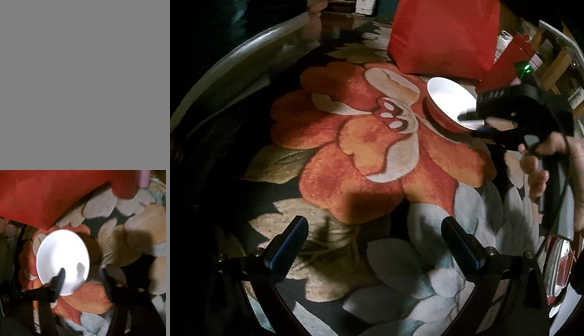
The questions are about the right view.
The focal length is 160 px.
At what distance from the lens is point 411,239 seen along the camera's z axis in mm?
170

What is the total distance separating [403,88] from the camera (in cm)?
25.9

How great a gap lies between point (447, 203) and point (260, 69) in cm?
39.1

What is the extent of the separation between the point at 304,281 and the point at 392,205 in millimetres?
136

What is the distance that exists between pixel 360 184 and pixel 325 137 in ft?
0.248

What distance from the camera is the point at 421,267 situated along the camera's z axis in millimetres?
159

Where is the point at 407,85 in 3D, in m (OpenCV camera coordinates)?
(0.058, -0.165, 0.265)

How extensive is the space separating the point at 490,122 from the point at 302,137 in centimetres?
38.0

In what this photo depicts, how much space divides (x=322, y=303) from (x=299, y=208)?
0.374 ft

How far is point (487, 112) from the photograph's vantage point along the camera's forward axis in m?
0.159

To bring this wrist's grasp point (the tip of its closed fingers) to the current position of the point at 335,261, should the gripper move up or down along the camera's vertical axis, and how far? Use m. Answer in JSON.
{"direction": "down", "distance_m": 0.059}

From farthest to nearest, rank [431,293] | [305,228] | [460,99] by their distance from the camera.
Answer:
[460,99], [431,293], [305,228]

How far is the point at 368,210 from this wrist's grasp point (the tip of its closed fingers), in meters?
0.044

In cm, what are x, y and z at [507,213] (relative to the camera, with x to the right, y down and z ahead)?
(23.6, 7.3, 20.9)

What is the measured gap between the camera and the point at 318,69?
0.240 meters

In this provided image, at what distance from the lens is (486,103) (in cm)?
14.4

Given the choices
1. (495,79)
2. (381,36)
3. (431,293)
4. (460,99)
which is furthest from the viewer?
(381,36)

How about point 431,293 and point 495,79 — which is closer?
point 431,293

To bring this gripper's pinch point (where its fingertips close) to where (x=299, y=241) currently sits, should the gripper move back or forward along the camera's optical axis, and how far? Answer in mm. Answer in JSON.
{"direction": "back", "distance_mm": 37}

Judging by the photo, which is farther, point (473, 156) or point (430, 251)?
point (473, 156)

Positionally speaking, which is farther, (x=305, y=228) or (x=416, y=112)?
(x=416, y=112)

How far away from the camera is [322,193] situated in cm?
17.0

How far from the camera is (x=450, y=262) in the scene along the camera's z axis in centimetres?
16.5

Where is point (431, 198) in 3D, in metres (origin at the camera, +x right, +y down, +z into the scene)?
(0.070, 0.032, 0.192)

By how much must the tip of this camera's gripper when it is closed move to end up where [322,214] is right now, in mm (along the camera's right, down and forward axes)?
(-58, 10, 31)

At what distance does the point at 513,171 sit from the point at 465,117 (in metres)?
0.189

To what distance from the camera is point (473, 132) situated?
0.759 feet
